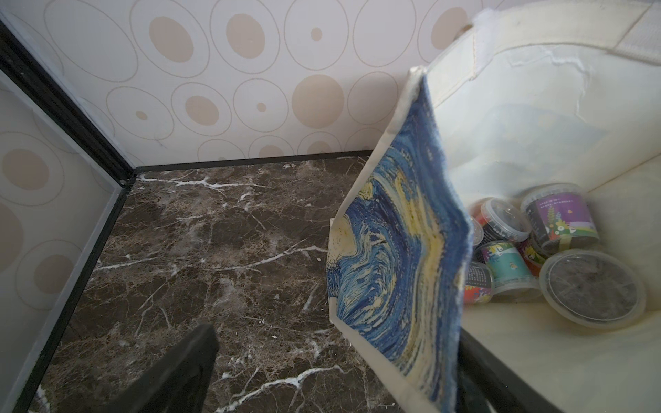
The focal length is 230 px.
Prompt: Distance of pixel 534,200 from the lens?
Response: 32.1 centimetres

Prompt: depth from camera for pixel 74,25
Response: 32.6 centimetres

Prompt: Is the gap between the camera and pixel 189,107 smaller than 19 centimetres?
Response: No

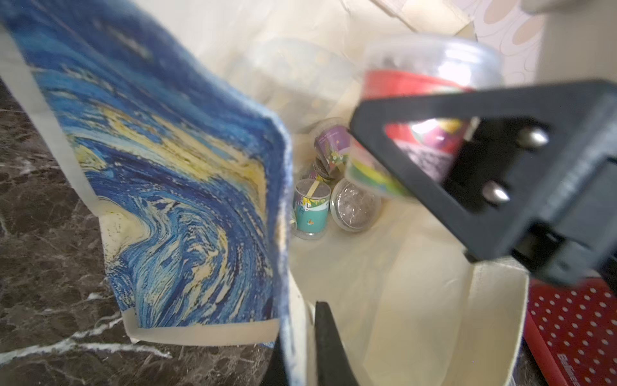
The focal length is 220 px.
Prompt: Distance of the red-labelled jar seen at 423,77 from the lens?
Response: 9.0 centimetres

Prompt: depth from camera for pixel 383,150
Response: 9.6 centimetres

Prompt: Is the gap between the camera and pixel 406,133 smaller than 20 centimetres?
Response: Yes

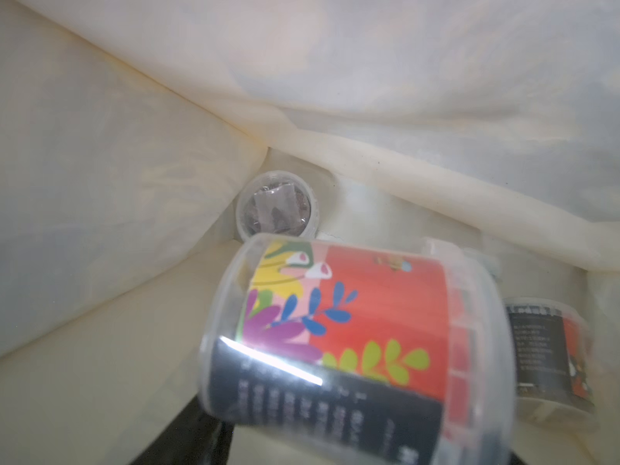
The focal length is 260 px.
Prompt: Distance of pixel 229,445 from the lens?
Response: 9.1 centimetres

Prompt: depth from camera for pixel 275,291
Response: 6.3 centimetres

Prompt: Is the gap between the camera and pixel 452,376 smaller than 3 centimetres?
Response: No

